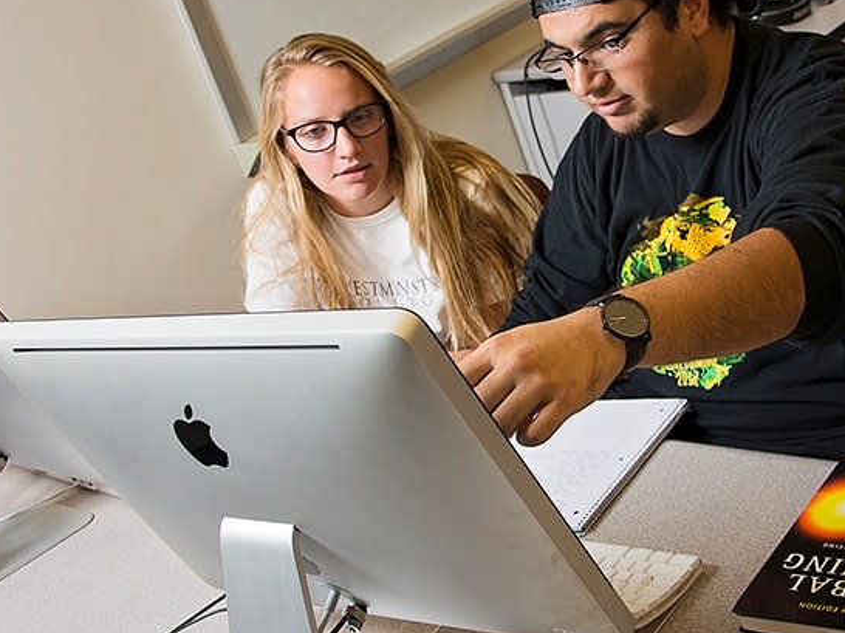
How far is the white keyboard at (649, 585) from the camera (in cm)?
116.9
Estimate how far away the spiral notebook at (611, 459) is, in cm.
148.1
